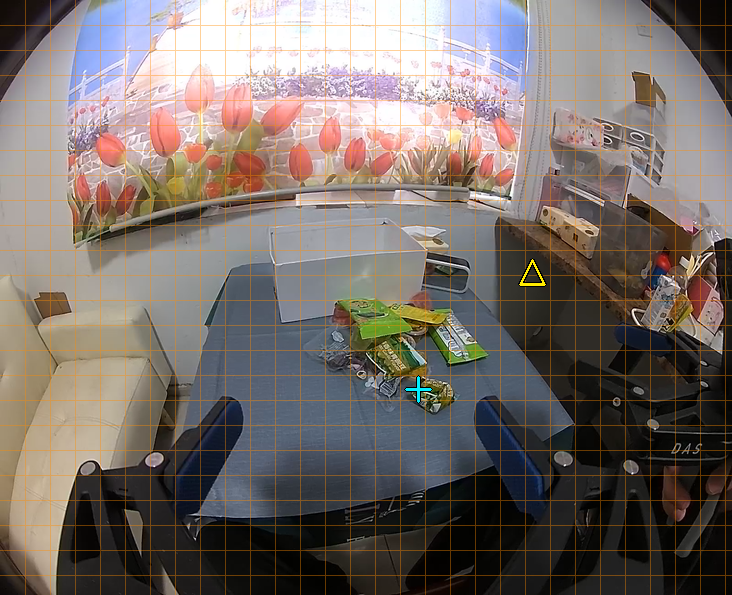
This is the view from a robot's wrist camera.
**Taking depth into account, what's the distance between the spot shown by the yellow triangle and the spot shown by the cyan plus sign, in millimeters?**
In the real scene, the spot shown by the yellow triangle and the spot shown by the cyan plus sign are separated by 986 mm, point to point.

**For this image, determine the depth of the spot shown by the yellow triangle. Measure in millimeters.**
Seen from the camera, the spot shown by the yellow triangle lies at a depth of 1035 mm.

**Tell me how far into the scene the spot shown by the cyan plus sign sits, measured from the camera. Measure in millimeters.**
The spot shown by the cyan plus sign lies at roughly 361 mm from the camera.

